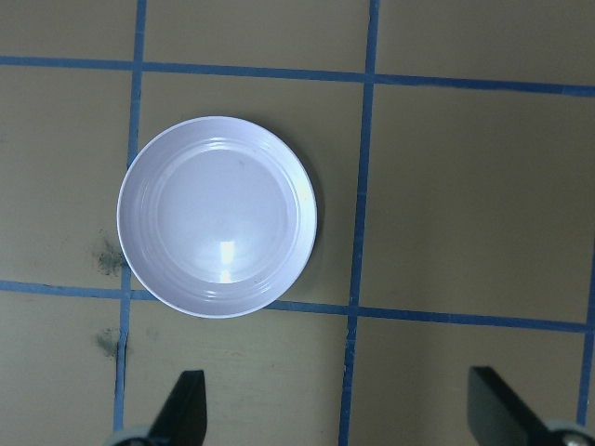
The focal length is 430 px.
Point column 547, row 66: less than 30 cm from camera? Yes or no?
No.
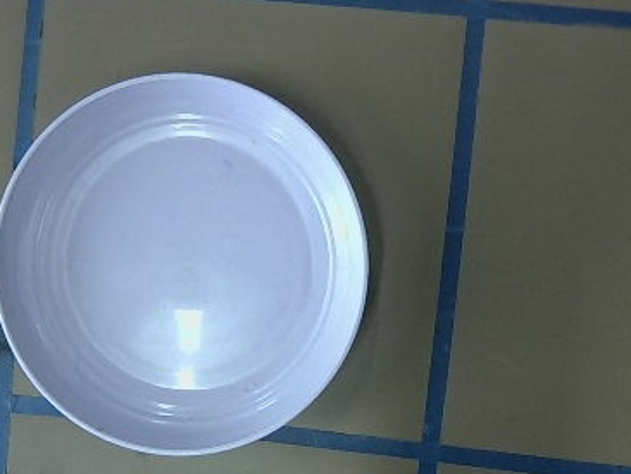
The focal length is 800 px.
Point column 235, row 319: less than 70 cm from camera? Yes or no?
Yes.
